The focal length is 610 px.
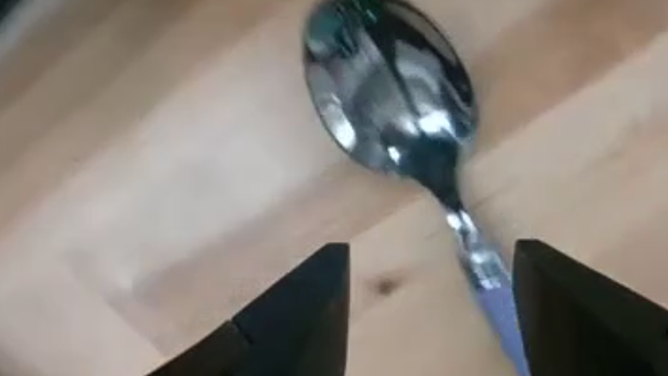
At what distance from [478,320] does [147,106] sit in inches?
3.94

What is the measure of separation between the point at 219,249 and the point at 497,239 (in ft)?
0.231

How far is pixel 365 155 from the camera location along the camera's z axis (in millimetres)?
136

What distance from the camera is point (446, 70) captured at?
126 mm

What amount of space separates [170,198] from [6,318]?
61mm

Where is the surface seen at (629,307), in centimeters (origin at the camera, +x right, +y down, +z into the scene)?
(3.8, 1.5, 7.6)

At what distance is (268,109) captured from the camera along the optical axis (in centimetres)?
14.0

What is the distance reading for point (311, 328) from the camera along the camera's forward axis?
7.2 cm

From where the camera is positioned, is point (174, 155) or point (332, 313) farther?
point (174, 155)

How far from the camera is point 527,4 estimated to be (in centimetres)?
12.6

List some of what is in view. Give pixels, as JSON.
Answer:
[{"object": "purple handle", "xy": [501, 309]}]

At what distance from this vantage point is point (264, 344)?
0.223 feet

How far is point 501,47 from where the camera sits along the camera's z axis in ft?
0.429

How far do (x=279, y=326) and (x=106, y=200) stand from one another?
9.5 cm

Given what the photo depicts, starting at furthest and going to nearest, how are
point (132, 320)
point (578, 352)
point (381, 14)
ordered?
point (132, 320) > point (381, 14) > point (578, 352)

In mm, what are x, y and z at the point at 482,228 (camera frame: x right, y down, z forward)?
(37, 10, 150)

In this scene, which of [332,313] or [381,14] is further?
[381,14]

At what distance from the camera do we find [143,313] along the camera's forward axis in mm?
168
